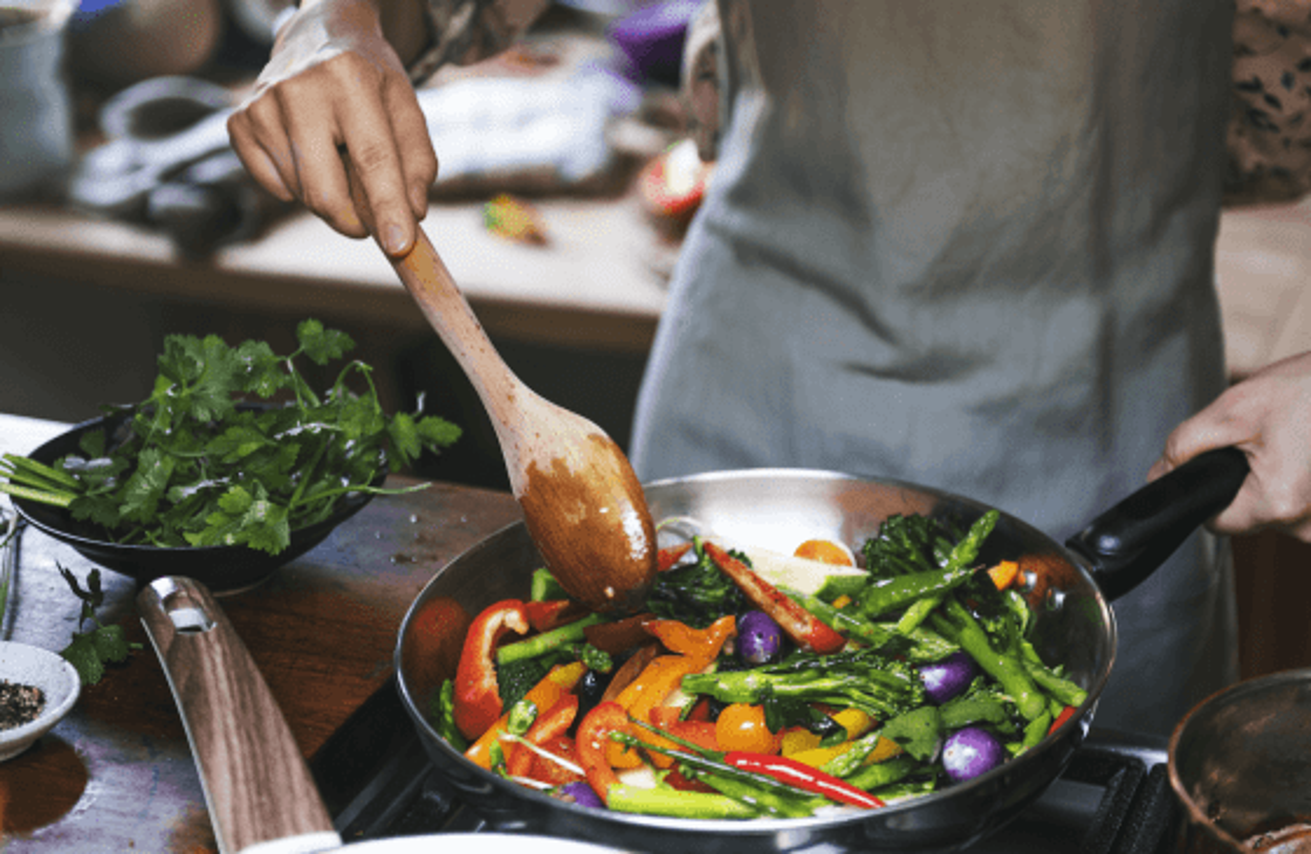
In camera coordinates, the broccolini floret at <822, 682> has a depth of 72.0 cm.
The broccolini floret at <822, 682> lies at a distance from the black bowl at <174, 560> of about 28.9 cm.
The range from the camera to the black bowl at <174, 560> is 78.7 cm.
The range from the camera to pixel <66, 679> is 73.3 cm.
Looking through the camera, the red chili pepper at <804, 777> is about 67.6 cm away.
